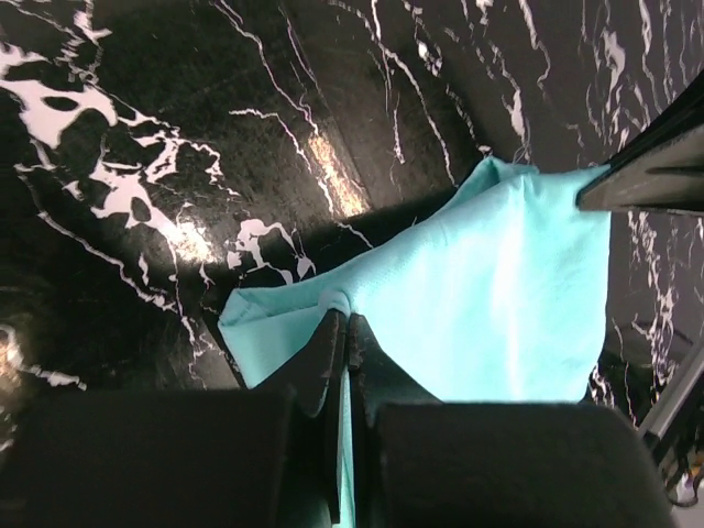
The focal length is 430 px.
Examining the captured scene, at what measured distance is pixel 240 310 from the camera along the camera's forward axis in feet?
0.582

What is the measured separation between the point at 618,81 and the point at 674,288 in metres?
0.233

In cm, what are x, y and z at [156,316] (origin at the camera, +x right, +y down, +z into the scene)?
(-7.9, 1.9, 17.1)

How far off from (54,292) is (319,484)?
0.138m

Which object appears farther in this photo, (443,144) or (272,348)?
(443,144)

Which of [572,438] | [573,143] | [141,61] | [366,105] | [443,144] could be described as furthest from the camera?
[573,143]

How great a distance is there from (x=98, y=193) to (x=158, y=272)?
0.036m

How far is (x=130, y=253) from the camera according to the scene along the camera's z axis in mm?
163

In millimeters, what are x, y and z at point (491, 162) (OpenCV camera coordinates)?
(82, -63, 255)

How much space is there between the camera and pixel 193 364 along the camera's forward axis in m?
0.181

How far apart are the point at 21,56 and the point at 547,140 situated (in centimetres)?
28.7

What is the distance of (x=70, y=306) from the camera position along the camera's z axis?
0.508ft

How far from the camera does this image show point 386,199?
22.5 centimetres

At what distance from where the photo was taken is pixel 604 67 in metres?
0.319

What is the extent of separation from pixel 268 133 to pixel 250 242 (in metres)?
0.048

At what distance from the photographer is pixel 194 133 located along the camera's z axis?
17.0 centimetres

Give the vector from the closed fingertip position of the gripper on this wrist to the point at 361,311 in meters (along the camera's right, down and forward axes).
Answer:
(0.005, -0.004, 0.005)

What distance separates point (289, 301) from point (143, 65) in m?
0.105

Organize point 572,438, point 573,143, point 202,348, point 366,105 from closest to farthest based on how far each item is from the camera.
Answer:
point 572,438, point 202,348, point 366,105, point 573,143

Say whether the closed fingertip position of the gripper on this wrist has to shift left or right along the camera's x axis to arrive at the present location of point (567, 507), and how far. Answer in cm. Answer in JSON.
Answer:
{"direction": "right", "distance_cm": 1.7}

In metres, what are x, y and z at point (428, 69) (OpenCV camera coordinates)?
(0.040, -0.107, 0.229)

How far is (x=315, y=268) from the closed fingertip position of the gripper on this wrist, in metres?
0.063

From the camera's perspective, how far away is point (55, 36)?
143 mm

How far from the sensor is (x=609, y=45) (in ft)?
1.048

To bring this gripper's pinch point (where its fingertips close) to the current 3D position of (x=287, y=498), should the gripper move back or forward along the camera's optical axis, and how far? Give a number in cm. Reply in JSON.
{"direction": "back", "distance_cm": 10.7}

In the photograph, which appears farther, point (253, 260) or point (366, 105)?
point (366, 105)

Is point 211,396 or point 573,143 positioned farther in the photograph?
point 573,143
